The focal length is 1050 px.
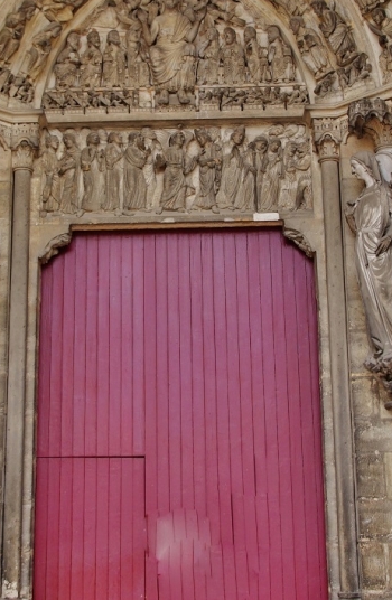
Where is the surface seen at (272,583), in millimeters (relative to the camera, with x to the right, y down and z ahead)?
(449, 1658, 6357)

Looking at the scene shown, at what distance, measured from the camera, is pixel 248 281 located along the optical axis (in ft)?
22.1

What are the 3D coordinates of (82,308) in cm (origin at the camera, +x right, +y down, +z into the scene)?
(-72, 5, 670)

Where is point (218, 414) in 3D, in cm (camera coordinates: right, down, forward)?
(14, 70, 656)

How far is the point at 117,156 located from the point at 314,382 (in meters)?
1.92

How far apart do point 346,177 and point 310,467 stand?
1.80 metres

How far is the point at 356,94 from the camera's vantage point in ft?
21.6

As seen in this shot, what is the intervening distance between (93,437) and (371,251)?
203cm

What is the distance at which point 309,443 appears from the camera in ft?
21.4

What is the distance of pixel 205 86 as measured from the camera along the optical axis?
691 centimetres

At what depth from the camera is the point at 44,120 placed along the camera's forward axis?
6755 millimetres

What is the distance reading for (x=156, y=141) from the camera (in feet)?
22.4

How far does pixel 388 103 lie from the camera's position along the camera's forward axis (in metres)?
6.36

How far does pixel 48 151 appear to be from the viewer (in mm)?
6812

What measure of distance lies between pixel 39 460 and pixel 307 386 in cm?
170

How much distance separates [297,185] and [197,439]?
172 cm

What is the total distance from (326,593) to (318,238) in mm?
2112

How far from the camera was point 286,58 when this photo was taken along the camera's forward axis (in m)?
6.94
